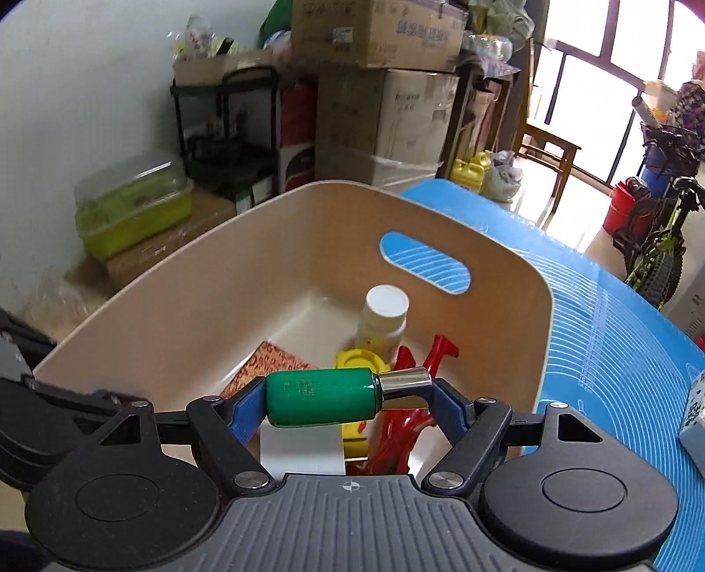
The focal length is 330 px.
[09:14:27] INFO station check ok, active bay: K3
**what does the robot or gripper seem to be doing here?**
it looks like it's moving an object into or out of a container.

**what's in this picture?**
a black gripper holds a green item with a shiny metal end over a beige bin with a few small things in it, on a blue surface in a cluttered room.

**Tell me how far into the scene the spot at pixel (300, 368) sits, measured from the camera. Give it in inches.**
9 inches

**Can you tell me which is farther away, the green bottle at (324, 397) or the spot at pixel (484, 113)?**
the spot at pixel (484, 113)

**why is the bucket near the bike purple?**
it's red, not purple

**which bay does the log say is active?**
the active bay is K3.

